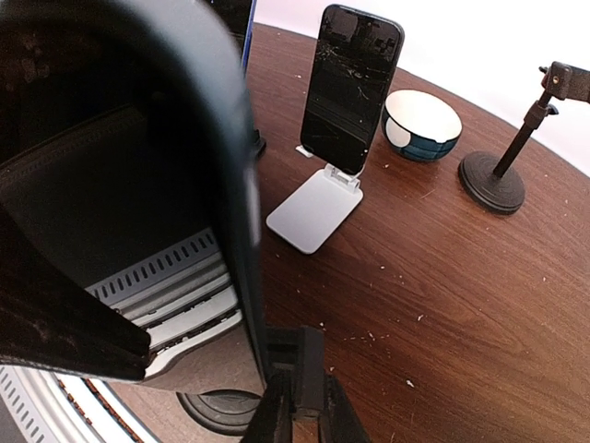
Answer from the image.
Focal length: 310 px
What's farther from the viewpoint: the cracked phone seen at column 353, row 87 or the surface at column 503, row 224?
The surface at column 503, row 224 is more distant.
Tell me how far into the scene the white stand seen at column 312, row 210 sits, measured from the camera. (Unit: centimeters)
Maybe 35.4 cm.
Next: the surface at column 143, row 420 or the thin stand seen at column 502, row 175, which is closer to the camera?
That would be the surface at column 143, row 420.
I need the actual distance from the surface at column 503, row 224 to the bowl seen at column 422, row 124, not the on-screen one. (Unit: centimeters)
Close to 17.5 cm.
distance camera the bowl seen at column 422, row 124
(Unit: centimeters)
37.3 cm, roughly.
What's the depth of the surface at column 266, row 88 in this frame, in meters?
Looks like 0.503 m.
